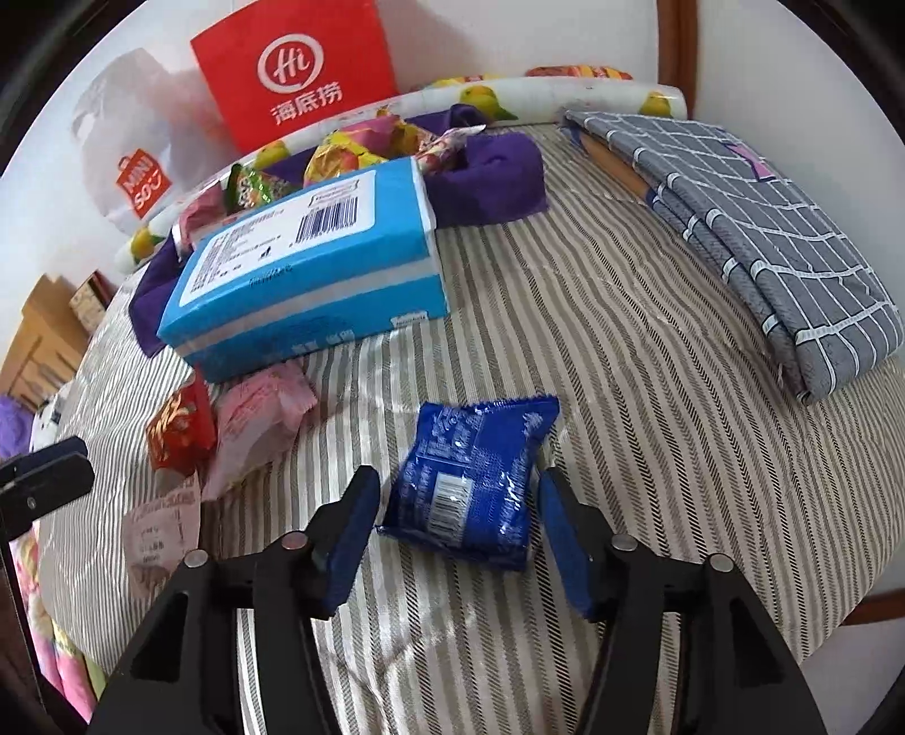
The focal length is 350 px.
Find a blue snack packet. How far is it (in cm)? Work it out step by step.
Location: (472, 478)
Edges: (407, 456), (530, 483)
Span in pixels = √((530 - 407)² + (483 - 456)²) = 126 px
Actual span ≈ 4.3 cm
Distance = focal length · actual span / span in pixels = 350 · 4.3 / 126 = 11.9 cm
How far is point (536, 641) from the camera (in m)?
0.094
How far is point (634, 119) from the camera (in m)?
0.253
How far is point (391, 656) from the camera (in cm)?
9.6
